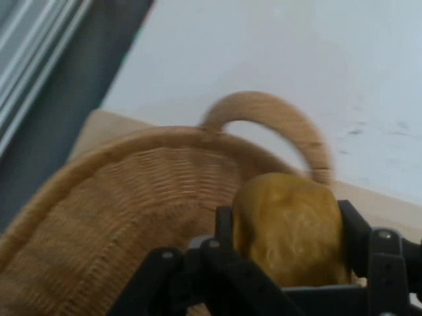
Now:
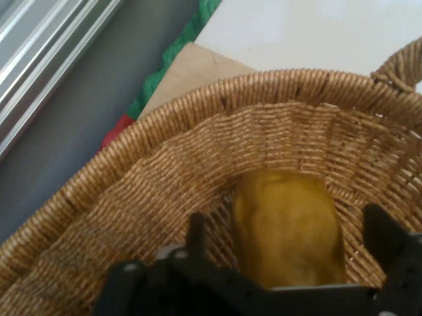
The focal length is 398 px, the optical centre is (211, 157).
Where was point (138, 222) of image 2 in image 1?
[69, 246]
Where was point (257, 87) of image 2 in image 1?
[133, 142]
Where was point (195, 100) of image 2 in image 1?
[89, 157]
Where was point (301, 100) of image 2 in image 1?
[164, 146]
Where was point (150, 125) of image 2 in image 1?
[63, 179]
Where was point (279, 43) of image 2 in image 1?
[162, 100]
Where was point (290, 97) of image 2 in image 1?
[157, 144]
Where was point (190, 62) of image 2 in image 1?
[99, 124]
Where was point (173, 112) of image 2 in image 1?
[77, 167]
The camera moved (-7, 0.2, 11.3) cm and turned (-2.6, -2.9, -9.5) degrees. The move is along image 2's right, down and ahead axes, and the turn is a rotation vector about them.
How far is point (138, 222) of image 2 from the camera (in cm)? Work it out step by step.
Same point in image 1: (69, 246)
Lens distortion: small
Without the rotation = (69, 246) rotated by (2.6, 2.9, 9.5) degrees = (81, 204)
Shift in x = 81 - 138 = -57 px
Pixels from centre = 81 - 211 = -130 px
Depth = (focal length × move right - pixels from centre × move ahead) / shift = (398 × (-7) - (-130) × 11.3) / (-57) = (-2786 - (-1469)) / (-57) = -1317 / (-57) = 23.1 cm
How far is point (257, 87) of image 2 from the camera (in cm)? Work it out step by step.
Same point in image 1: (133, 142)
Lens distortion: small
Without the rotation = (133, 142) rotated by (2.6, 2.9, 9.5) degrees = (158, 113)
Shift in x = 158 - 257 = -99 px
Pixels from centre = 158 - 211 = -53 px
Depth = (focal length × move right - pixels from centre × move ahead) / shift = (398 × (-7) - (-53) × 11.3) / (-99) = (-2786 - (-598.9)) / (-99) = -2187.1 / (-99) = 22.1 cm
